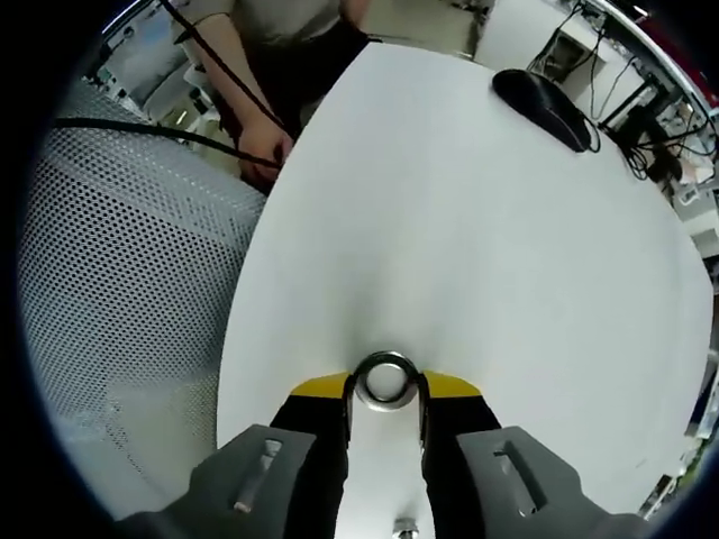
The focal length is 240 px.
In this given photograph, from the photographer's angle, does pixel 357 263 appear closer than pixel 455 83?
Yes

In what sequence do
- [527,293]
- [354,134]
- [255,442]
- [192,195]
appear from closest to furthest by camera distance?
[255,442] < [192,195] < [527,293] < [354,134]

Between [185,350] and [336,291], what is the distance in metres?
0.134

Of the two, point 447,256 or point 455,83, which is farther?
point 455,83

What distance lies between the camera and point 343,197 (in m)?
0.143

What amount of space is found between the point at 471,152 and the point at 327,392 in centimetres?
17.2

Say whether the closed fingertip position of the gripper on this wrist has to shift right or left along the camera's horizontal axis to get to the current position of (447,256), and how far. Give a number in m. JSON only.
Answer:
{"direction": "right", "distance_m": 0.031}

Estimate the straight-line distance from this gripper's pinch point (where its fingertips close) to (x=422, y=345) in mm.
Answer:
19

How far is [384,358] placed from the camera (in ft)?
0.404

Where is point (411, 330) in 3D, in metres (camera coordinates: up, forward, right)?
(-0.035, 0.130, 0.020)

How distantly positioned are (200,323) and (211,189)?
101 millimetres

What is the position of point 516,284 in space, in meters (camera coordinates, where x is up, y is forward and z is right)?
(-0.010, 0.132, 0.088)

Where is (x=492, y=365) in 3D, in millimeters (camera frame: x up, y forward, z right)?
(-59, 124, 71)

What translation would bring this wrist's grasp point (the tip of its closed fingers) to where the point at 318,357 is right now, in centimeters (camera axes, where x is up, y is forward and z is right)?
(0.4, 0.1, -4.5)

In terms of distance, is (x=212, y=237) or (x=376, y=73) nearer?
(x=212, y=237)

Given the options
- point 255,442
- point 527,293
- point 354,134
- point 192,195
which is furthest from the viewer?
point 354,134

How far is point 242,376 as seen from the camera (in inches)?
4.98

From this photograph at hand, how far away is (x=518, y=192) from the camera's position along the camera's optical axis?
0.142m

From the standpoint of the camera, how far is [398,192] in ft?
0.468

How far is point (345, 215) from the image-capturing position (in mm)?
141

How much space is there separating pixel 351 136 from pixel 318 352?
0.146 m

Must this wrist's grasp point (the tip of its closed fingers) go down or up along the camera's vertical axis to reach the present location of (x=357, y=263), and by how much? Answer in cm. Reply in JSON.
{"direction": "up", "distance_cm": 5.9}

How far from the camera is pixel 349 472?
0.375ft

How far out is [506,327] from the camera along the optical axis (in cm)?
12.8

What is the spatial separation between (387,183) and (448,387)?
12.1 centimetres

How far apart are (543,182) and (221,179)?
0.226 m

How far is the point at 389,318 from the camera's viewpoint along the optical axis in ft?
0.430
